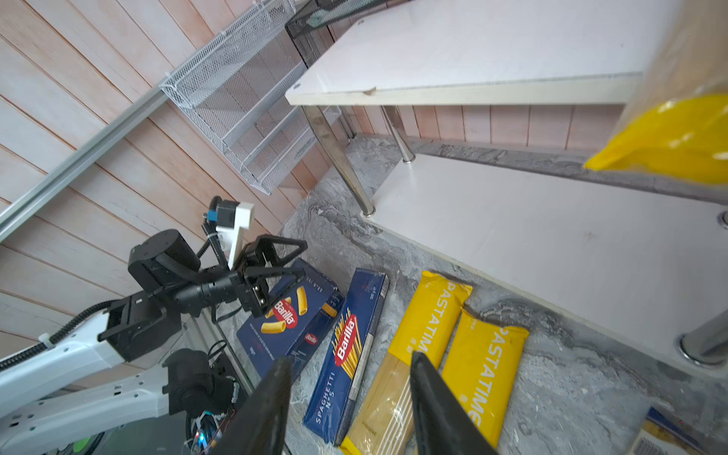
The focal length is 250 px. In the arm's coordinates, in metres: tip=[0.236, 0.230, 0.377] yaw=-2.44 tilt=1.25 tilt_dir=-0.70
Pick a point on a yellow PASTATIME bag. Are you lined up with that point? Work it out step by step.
Yellow PASTATIME bag: at (484, 357)
Spot straight below the gripper: (469, 441)
Gap right in the image: about 0.049 m
Gap up in the image: about 0.081 m
Image right, in the arm's axes = (cos(yaw), sin(yaw)) = (cos(-2.44), sin(-2.44)) = (-0.764, -0.645)
Image up, in the arm's axes = (-sin(yaw), cos(yaw)) = (0.645, -0.764)
Move = gap right * image right + gap up * image up = 0.049 * (-0.764, -0.645) + 0.081 * (0.645, -0.764) = (0.015, -0.093) m
New position = tip + move = (0.236, 0.230) + (0.015, -0.093) = (0.251, 0.137) m
Length of the move = sqrt(0.015^2 + (-0.093)^2) = 0.094 m
Lined up (within 0.02 m)? 0.094 >= 0.02, so no
